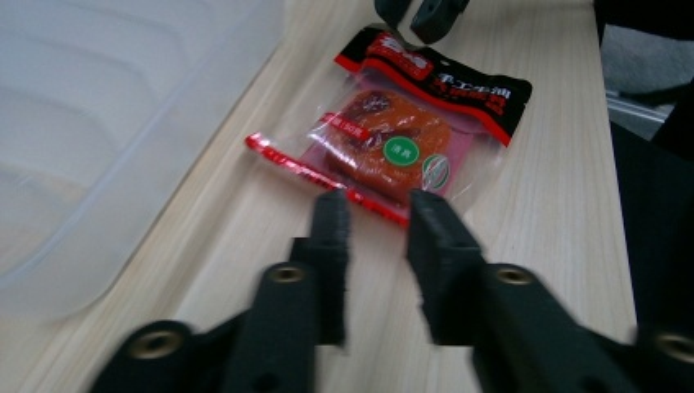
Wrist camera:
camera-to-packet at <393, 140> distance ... 17.8 centimeters
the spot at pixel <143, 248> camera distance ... 16.1 centimeters
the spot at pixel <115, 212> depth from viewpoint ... 13.5 centimeters
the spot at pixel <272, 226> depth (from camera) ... 17.0 centimeters
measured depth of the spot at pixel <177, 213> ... 17.1 centimeters
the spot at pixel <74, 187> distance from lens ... 17.5 centimeters
